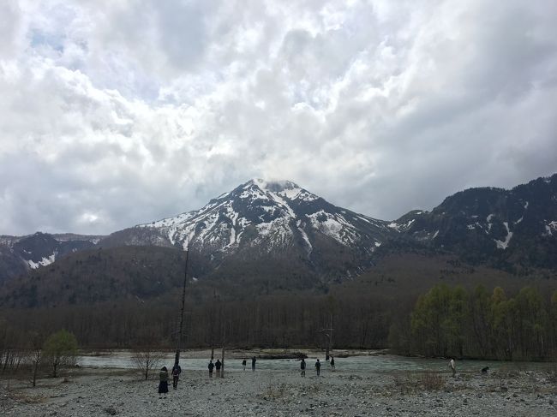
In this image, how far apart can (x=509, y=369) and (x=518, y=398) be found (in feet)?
127

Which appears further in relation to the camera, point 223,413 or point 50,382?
point 50,382

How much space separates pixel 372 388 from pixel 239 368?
1779 inches

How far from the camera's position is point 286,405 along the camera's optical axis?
29656mm

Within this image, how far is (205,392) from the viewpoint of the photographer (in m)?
37.9

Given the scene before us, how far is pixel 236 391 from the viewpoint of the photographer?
38.3 metres

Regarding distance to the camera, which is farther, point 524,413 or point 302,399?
point 302,399

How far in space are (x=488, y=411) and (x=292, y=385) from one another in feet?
71.6

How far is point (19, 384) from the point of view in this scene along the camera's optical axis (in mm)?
54250

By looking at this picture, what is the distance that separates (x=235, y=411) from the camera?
88.6 ft

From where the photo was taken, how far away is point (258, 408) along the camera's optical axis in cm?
2841

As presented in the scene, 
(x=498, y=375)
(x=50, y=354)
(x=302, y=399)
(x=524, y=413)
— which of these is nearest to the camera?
(x=524, y=413)

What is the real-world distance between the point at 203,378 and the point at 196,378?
1.54m

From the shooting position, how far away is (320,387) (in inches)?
1623

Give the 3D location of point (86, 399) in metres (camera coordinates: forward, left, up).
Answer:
(35.31, 16.03, -16.00)

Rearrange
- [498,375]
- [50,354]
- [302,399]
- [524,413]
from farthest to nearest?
[50,354] → [498,375] → [302,399] → [524,413]

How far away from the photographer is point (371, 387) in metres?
40.6

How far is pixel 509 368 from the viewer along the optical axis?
219ft

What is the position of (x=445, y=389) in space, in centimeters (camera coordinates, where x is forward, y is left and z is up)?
(3741, -1478, -1603)

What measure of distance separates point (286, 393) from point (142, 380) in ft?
73.5

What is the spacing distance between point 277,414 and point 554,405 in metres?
18.4

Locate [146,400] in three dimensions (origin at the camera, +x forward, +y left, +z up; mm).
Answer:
(33000, 10291, -15017)

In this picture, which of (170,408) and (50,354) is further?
(50,354)
